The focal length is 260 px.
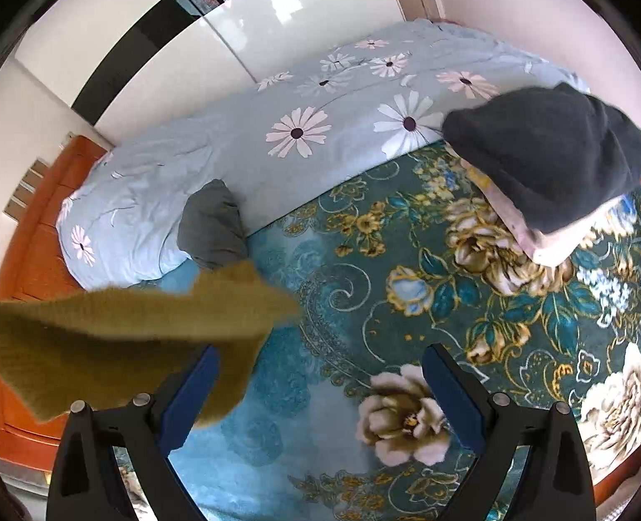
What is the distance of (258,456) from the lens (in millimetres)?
350

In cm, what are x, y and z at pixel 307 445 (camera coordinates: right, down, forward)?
(-2.1, 29.3, 33.0)

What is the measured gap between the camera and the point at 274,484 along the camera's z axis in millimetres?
314

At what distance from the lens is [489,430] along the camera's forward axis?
5.2 centimetres

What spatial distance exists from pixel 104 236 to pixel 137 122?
3.248 ft

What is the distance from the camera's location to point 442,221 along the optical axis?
0.39 meters

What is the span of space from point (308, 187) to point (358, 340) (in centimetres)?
32.8

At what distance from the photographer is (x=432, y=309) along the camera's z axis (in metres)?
0.35

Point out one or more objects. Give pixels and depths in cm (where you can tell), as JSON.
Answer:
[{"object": "dark garment", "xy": [548, 150]}, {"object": "bedspread", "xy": [361, 304], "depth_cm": 40.1}, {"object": "grey garment", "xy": [214, 226], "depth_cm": 49.0}, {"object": "pale blue daisy duvet", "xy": [320, 107], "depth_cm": 60.5}]

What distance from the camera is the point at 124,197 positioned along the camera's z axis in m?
0.66

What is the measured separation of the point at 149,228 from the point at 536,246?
0.90m

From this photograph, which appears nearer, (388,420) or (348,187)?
(388,420)

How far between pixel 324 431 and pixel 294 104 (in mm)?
823

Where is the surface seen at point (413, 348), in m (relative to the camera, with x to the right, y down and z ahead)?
(0.135, 0.127, 0.338)

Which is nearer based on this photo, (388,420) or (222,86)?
(388,420)

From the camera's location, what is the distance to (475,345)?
298 mm

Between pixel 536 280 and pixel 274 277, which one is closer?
pixel 536 280

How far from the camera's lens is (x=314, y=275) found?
1.496ft
